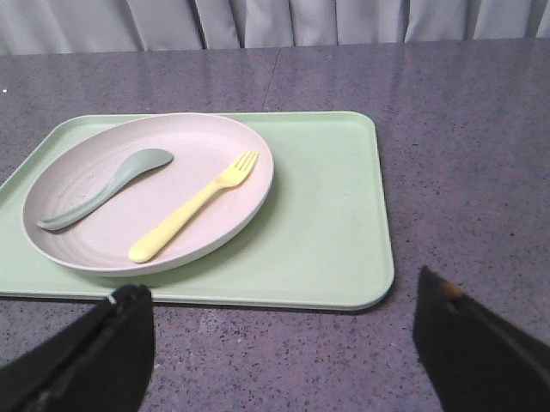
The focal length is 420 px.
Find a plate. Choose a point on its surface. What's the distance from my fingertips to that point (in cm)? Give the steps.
Where the fingertips would meet: pixel (283, 312), depth ≈ 11.7 cm
Plate: pixel (204, 143), depth ≈ 46.4 cm
Forward = object depth - fingertip depth = 46.4 - 11.7 = 34.7 cm
Right of the fingertips ≈ -7.7 cm
Down from the fingertips ≈ -8.9 cm
Distance = √(forward² + right² + down²) = √(34.7² + (-7.7)² + (-8.9)²) = 36.6 cm
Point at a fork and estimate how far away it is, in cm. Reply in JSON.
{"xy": [151, 244], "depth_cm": 35.2}
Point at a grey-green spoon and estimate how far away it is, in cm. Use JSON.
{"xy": [148, 159], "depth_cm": 43.6}
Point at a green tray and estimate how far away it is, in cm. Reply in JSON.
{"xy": [314, 251], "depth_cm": 34.3}
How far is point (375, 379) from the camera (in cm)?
26.4
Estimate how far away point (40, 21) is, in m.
0.724
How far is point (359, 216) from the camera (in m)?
0.369
